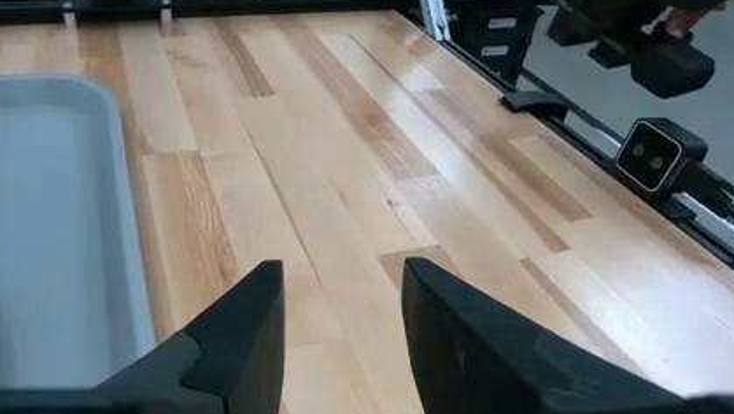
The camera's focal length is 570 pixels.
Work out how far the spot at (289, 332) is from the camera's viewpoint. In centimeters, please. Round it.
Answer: 31
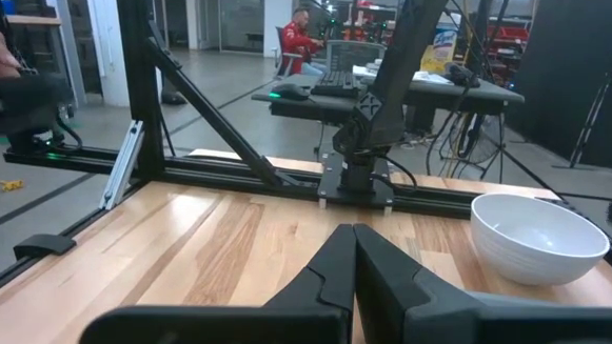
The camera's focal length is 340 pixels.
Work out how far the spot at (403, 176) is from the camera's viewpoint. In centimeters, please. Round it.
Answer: 67
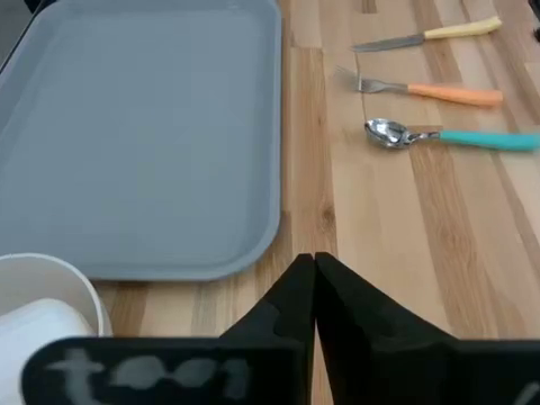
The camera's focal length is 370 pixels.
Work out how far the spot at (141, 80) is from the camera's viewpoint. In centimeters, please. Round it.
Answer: 48
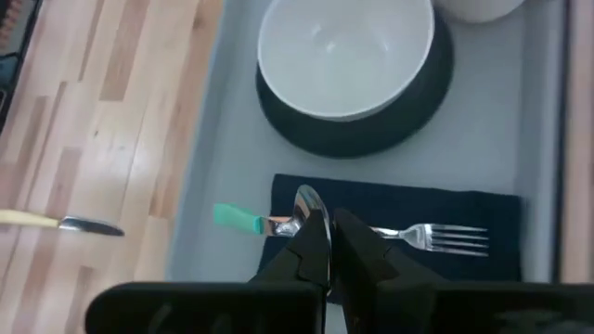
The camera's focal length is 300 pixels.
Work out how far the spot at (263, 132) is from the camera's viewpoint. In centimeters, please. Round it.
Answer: 35
